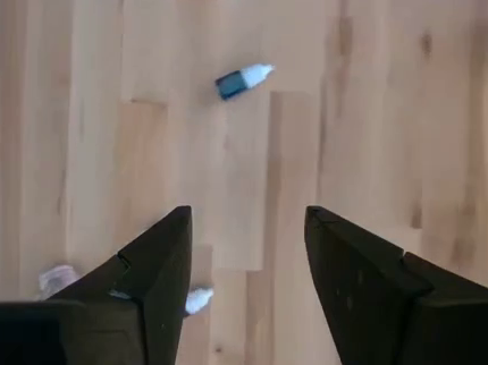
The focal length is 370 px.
Input: What planar move lines the claw up with the white cap near (257, 74), no forward motion?
Output: Right 0.8 in and up 0.7 in
Input: Question for the scene: gripper goes 5 in ahead in its facing direction — is the white cap near (257, 74) still beyond it?
Output: Yes
